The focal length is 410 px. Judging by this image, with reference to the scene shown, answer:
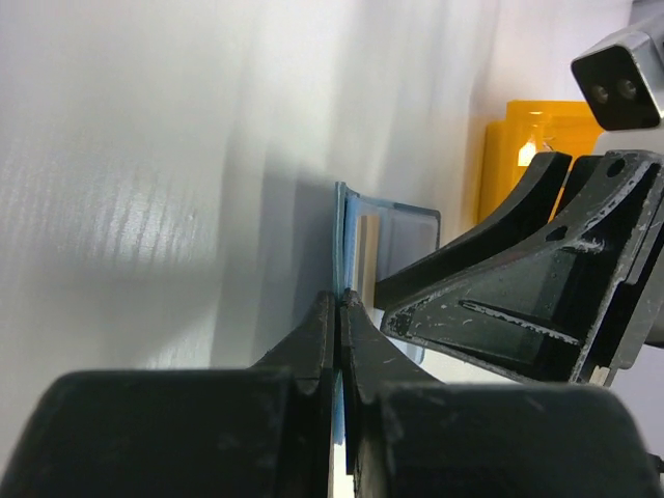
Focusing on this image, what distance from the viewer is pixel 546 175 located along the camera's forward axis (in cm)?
20.0

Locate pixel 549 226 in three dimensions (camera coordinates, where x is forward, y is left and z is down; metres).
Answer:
(0.166, -0.087, -0.009)

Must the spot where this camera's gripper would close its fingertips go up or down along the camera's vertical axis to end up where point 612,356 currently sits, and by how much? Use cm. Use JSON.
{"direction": "down", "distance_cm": 2.4}

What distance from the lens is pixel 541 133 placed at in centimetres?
28.1

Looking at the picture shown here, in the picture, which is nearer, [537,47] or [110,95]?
[110,95]

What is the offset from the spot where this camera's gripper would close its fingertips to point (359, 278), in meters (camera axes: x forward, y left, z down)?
(0.030, -0.009, -0.006)

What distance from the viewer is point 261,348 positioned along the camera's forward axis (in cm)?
16.9

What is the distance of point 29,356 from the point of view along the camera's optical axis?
107mm

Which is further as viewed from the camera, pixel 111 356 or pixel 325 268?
pixel 325 268

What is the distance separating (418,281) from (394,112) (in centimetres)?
9.2

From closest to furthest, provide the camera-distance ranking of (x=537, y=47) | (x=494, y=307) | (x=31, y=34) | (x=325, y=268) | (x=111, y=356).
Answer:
(x=31, y=34)
(x=111, y=356)
(x=494, y=307)
(x=325, y=268)
(x=537, y=47)

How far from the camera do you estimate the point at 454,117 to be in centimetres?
27.0

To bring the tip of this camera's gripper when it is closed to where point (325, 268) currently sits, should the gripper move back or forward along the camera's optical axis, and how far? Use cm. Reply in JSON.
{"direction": "forward", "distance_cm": 4.3}

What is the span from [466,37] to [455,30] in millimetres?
15

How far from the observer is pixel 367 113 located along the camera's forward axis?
20.1 cm

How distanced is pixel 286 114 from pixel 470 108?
0.175 meters

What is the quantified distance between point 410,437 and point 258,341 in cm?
14.3

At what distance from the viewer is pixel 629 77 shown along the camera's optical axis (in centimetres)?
16.9

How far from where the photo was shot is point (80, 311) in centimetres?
11.5

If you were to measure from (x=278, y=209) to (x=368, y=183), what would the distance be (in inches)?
2.41

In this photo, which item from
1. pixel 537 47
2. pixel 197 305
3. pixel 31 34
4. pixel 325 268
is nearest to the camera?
pixel 31 34

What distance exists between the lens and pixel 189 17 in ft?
0.417

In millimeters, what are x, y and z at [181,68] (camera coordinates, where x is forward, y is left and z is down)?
(127, 50, -57)

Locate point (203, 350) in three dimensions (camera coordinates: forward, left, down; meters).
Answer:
(0.147, 0.049, 0.037)

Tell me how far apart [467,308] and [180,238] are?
0.383 feet

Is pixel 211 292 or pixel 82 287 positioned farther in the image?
pixel 211 292

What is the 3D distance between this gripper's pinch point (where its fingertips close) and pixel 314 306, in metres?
0.026
